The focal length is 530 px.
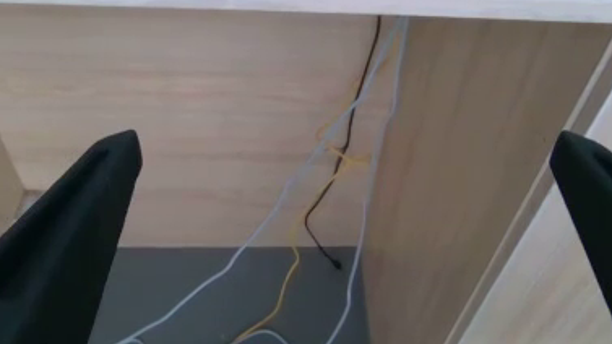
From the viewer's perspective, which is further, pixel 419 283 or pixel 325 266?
pixel 325 266

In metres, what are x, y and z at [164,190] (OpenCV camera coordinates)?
(-0.312, 0.042, 1.242)

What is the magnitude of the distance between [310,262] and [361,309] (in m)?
0.171

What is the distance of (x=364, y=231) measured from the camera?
1.332 metres

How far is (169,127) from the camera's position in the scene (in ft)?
3.627

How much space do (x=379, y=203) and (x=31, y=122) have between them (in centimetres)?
71.6

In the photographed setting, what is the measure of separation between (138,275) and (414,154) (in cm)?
79.9

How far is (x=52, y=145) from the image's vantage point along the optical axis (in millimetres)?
1136

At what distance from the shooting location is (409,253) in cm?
90.7

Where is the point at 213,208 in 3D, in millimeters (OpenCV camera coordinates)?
(-212, 86, 1295)

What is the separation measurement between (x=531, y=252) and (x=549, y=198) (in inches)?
3.38

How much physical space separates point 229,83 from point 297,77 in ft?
0.418

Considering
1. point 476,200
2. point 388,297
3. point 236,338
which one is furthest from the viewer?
point 236,338

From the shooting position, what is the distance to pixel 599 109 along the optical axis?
0.393 metres

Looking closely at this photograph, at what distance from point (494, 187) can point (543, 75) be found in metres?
0.137

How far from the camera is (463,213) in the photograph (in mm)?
646

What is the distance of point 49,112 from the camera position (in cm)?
107.2

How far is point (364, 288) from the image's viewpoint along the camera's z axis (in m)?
1.340

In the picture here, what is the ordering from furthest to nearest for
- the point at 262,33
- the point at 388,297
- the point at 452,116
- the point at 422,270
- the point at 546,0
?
the point at 388,297, the point at 262,33, the point at 422,270, the point at 452,116, the point at 546,0

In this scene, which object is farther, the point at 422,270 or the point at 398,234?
the point at 398,234

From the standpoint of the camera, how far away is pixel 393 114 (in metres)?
1.027

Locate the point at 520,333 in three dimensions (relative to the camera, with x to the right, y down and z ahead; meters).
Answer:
(0.263, 0.197, 0.672)
